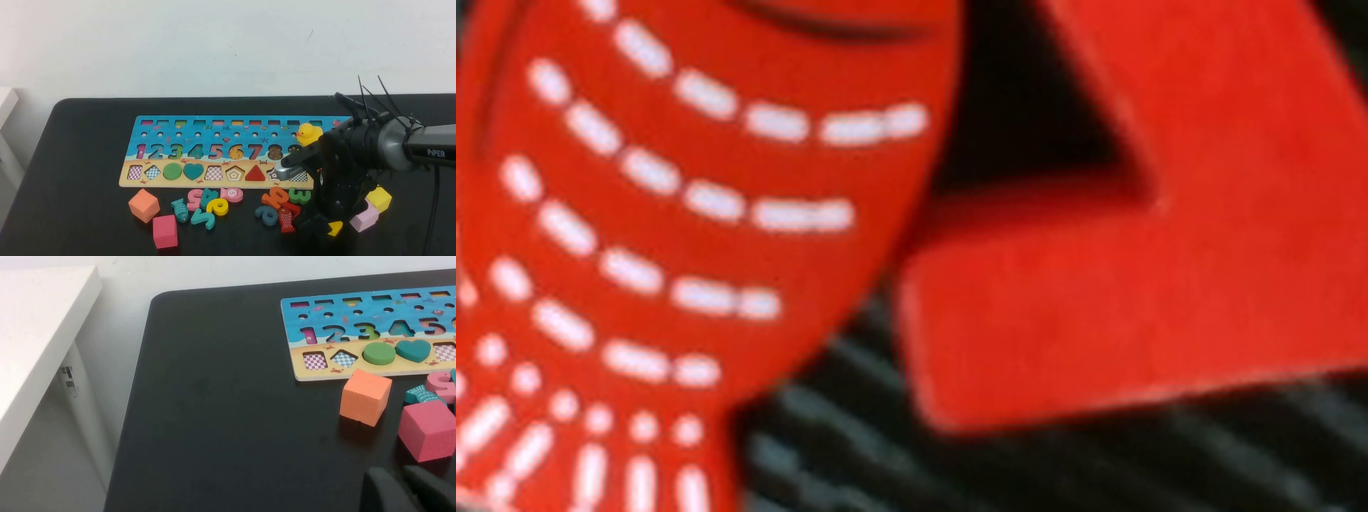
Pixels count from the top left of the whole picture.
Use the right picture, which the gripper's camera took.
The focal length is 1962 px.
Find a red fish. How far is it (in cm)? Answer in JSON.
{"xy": [669, 168], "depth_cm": 9.4}
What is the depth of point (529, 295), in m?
0.096
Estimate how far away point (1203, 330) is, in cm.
9.8
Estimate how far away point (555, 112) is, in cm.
9.3
